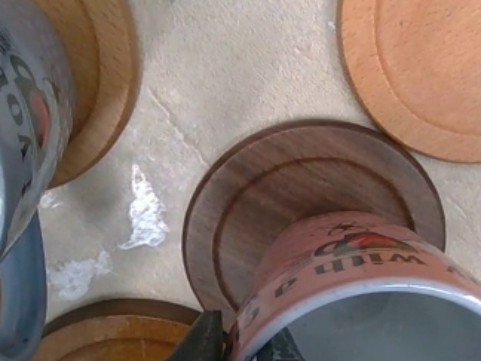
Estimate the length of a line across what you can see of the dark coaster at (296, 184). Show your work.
Real size ≈ 8.3 cm
Opposite edges: (183, 239), (422, 168)
Size in pixels = √((422 - 183)² + (239 - 168)²) = 249 px
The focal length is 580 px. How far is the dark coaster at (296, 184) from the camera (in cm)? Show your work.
Depth = focal length × real size / size in pixels = 580 × 8.3 / 249 = 19.3 cm
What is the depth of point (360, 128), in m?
0.183
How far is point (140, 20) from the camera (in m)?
0.173
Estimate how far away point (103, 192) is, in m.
0.194
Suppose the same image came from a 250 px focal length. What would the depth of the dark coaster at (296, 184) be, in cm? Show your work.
Depth = focal length × real size / size in pixels = 250 × 8.3 / 249 = 8.3 cm
